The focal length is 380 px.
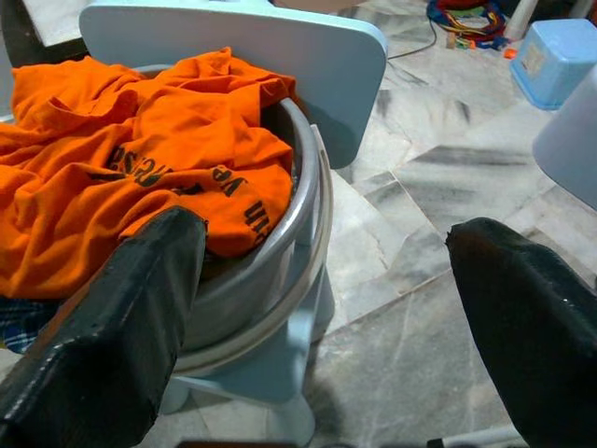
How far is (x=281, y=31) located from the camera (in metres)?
0.409

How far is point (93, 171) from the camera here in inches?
9.95

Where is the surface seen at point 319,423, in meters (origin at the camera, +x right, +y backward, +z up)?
(0.041, -0.745, -0.399)

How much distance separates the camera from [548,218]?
101.6 centimetres

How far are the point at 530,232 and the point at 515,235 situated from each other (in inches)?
42.23

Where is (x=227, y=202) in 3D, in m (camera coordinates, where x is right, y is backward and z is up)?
(-0.051, -0.270, 0.014)

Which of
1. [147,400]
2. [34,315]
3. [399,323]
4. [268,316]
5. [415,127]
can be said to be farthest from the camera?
[415,127]

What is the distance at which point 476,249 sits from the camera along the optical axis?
0.286 feet

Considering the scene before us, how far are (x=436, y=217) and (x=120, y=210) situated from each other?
3.034ft

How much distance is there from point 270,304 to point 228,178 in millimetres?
149

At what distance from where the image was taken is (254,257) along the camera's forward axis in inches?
11.04

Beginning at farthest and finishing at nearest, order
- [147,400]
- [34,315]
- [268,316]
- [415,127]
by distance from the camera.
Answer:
[415,127] → [268,316] → [34,315] → [147,400]

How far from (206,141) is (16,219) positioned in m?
0.138

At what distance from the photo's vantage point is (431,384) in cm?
78.1

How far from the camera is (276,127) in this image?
0.411 m

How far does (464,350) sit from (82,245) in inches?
31.75

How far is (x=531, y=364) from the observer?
6.9cm

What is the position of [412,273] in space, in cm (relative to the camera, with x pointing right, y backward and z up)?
(28.1, -92.9, -12.9)

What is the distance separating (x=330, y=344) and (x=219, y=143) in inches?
25.43

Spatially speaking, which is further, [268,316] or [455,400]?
[455,400]

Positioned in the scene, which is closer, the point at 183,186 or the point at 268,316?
the point at 183,186

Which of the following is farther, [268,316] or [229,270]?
[268,316]

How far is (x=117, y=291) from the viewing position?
6.2 cm
